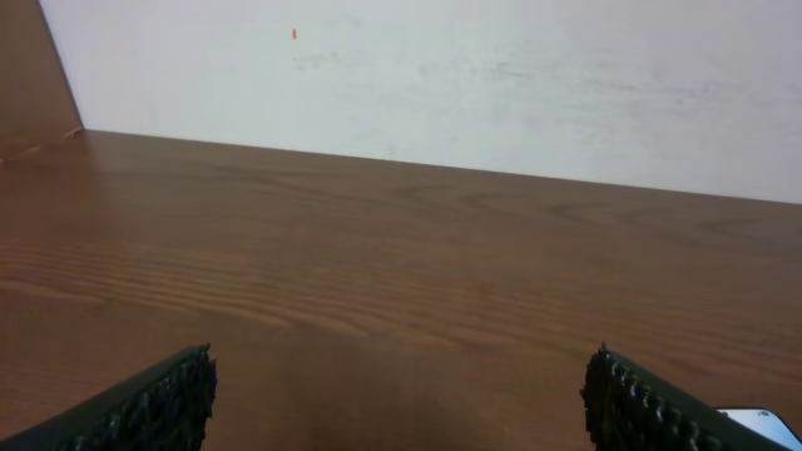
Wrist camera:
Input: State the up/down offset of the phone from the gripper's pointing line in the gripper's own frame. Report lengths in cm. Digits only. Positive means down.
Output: +16.1
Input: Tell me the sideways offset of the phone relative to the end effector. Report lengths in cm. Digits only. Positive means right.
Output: +23.8
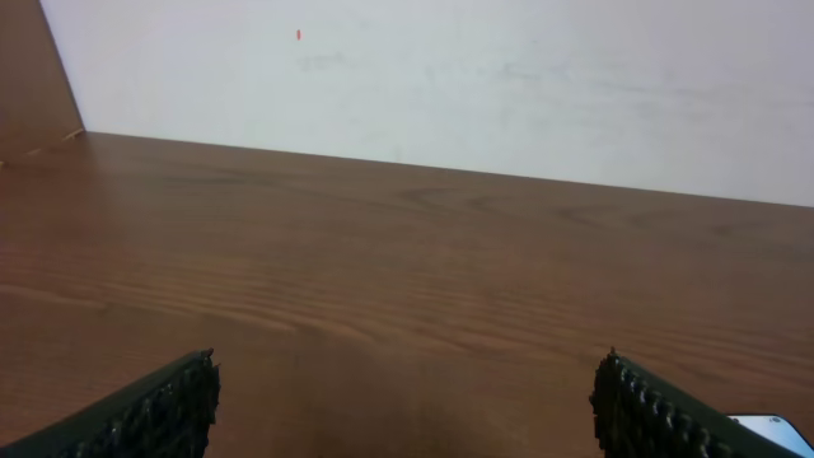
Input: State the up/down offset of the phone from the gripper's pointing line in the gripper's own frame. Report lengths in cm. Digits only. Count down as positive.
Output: +16.1
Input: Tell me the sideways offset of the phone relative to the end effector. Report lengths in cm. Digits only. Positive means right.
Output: +23.7
